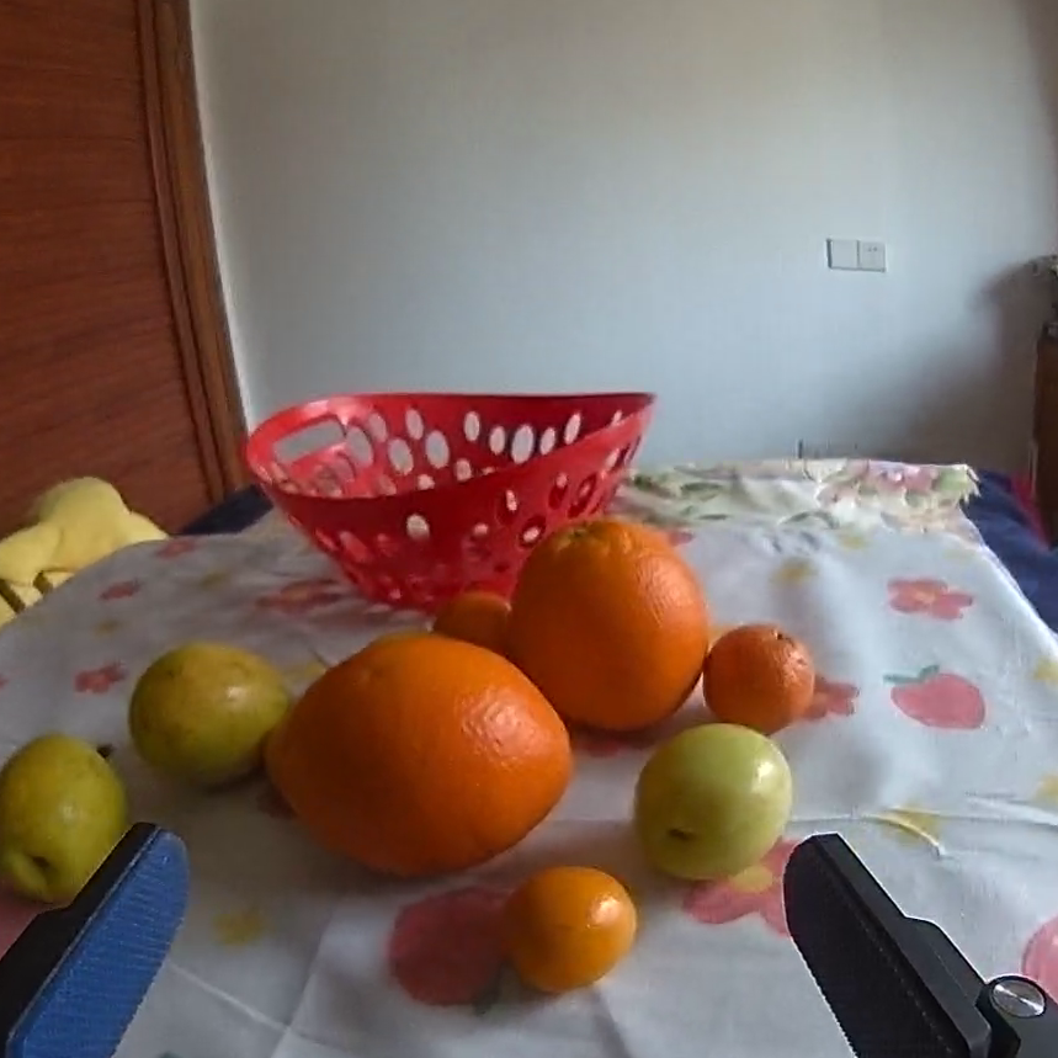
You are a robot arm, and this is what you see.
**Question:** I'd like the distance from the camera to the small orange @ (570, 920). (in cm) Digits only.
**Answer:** 18.9

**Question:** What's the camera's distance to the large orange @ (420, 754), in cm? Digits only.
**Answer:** 21.0

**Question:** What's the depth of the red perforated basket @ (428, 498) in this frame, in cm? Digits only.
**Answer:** 33.4

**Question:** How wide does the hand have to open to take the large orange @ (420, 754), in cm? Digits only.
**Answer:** 8.1

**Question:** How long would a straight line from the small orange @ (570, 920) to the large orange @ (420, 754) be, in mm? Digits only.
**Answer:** 62

